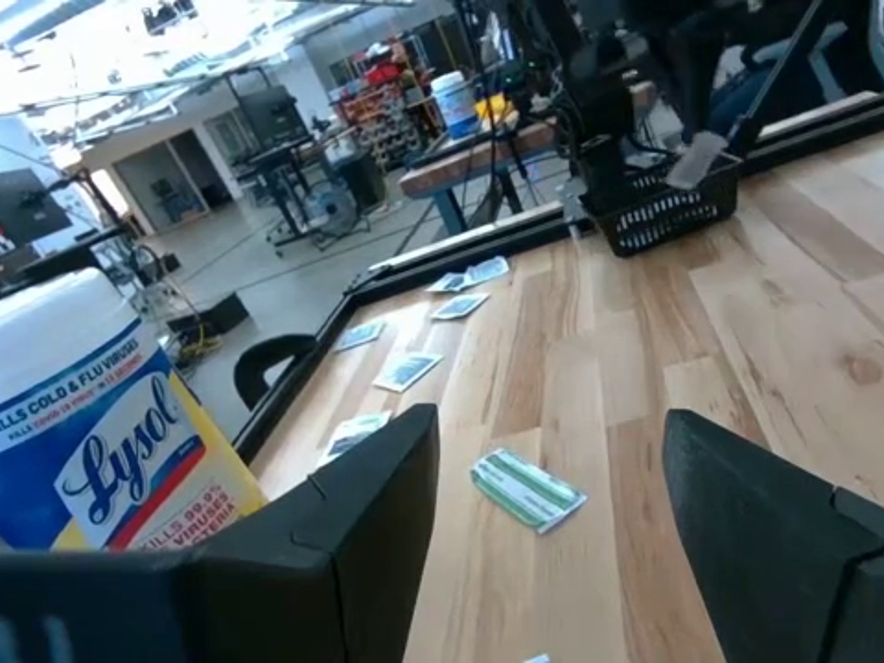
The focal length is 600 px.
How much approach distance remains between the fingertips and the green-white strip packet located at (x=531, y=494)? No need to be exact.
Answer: About 21 centimeters
